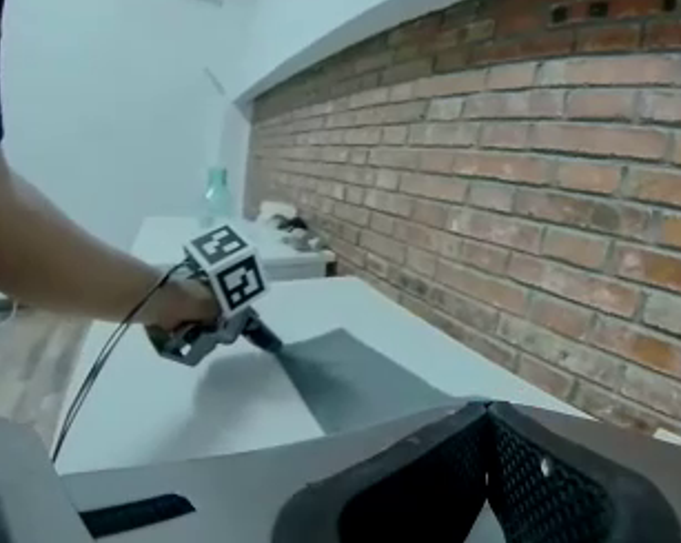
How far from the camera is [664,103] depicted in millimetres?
267

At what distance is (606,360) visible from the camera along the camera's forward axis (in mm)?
381

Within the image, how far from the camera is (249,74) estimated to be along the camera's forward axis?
1.878 metres

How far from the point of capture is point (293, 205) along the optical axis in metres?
1.542

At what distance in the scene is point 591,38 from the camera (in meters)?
0.349

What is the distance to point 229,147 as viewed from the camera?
8.129ft

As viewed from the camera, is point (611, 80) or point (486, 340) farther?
point (486, 340)

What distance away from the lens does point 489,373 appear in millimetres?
486

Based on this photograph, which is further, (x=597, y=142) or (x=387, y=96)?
(x=387, y=96)

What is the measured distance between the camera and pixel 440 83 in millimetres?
675

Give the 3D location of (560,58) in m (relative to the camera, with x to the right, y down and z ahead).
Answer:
(0.332, -0.364, 0.406)

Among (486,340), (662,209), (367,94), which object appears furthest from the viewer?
(367,94)

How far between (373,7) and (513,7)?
13.29 inches

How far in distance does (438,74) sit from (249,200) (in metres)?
1.882

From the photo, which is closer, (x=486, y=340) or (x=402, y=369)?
(x=402, y=369)

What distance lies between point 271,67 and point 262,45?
1.223ft

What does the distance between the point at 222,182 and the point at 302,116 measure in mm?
459

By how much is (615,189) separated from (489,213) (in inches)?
9.71

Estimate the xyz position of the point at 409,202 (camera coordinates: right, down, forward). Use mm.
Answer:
(158, -165, 791)

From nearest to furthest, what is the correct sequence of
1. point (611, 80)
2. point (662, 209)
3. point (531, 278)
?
point (662, 209) → point (611, 80) → point (531, 278)

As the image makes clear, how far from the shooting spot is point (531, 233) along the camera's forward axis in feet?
1.609

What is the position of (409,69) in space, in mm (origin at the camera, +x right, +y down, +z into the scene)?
(141, -519, 776)

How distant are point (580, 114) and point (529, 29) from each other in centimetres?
21.7
